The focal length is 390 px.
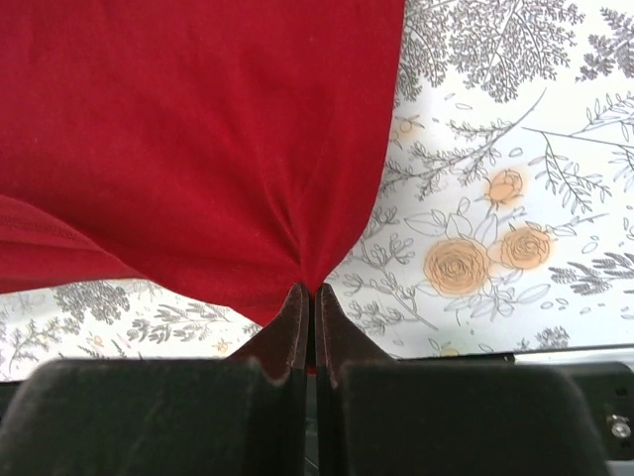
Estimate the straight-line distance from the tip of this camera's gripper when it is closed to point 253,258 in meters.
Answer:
0.088

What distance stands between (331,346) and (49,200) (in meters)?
0.258

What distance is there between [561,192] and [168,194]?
0.227 meters

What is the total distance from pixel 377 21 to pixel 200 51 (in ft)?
0.329

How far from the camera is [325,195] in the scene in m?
0.204

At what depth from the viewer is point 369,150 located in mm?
209

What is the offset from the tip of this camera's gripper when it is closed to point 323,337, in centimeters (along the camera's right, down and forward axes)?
(0.3, 0.3, -5.7)

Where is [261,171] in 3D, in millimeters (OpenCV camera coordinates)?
(-32, -40, 219)

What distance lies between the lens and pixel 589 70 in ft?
0.640

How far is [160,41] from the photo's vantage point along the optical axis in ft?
0.743

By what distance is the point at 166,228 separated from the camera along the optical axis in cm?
23.9

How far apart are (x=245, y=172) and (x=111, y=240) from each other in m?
0.104

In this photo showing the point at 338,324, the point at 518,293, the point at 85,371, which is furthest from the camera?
the point at 518,293

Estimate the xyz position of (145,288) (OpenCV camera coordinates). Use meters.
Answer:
(-0.141, 0.037, 0.316)

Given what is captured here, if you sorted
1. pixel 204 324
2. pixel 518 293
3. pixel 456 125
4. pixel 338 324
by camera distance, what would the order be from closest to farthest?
pixel 338 324, pixel 456 125, pixel 518 293, pixel 204 324

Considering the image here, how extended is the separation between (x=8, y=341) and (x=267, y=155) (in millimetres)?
360

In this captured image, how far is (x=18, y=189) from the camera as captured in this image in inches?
10.36

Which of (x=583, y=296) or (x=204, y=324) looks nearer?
(x=583, y=296)

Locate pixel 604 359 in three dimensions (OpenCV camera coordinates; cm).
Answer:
(17.9, 7.3, 23.9)

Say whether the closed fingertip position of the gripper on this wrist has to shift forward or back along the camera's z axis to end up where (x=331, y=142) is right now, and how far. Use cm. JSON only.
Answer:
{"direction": "forward", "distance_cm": 5.8}

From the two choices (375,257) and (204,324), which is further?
(204,324)

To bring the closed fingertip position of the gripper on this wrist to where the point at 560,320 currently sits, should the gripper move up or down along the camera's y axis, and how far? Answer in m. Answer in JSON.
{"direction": "down", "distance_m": 0.029}

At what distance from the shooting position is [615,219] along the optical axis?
8.39 inches

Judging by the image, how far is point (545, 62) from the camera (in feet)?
0.652

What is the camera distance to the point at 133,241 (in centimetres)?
24.7

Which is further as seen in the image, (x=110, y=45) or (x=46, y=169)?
(x=46, y=169)

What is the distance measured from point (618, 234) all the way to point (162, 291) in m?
0.311
